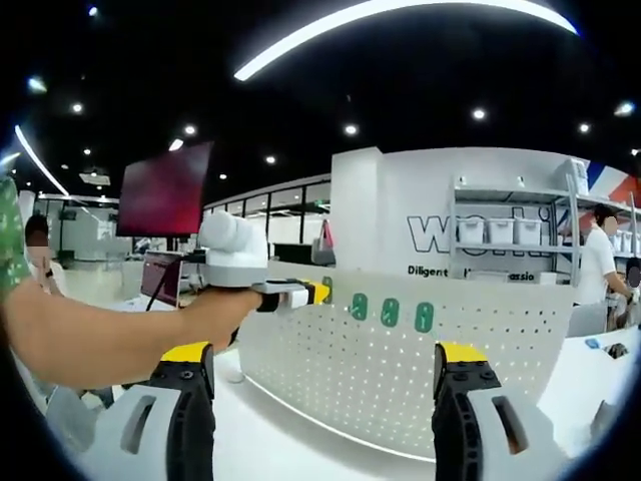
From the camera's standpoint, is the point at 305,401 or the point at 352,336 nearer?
the point at 352,336

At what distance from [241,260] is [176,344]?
0.11 metres

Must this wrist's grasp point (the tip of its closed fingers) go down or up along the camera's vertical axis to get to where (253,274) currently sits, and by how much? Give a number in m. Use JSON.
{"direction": "up", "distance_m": 0.029}

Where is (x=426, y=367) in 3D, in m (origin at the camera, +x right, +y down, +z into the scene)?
(0.153, 0.177, 0.254)

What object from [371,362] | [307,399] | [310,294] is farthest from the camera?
[307,399]

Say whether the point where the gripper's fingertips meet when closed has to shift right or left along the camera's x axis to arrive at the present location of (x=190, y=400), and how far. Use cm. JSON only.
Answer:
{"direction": "left", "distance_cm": 6.1}

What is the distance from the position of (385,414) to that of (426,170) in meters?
2.81

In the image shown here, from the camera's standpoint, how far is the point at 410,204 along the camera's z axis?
2.57m

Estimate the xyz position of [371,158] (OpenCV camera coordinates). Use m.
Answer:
(0.631, -1.195, 2.608)

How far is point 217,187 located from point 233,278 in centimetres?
640.0

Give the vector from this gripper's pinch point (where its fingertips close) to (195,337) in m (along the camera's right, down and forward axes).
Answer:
(-0.133, 0.029, 0.035)

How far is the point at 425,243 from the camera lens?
2.45 m

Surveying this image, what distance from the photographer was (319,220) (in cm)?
398.3

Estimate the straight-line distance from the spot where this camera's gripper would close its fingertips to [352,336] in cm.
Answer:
22.5

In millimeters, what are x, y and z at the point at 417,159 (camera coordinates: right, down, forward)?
(1270, -1205, 2510)

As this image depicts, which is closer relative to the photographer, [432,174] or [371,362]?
[371,362]

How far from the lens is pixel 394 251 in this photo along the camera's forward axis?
105.94 inches

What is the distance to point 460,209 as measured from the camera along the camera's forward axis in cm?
217.6

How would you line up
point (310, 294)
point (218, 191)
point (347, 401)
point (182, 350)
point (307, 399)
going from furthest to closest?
point (218, 191), point (307, 399), point (347, 401), point (310, 294), point (182, 350)

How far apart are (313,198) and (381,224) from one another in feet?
5.98

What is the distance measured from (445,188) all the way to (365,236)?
1230 mm

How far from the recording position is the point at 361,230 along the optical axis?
2.67m

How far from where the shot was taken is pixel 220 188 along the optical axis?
554.9cm

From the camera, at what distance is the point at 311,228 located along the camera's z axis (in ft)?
13.41

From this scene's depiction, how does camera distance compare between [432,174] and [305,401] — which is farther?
[432,174]

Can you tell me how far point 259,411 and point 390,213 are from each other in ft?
8.90

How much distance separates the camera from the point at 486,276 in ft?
5.09
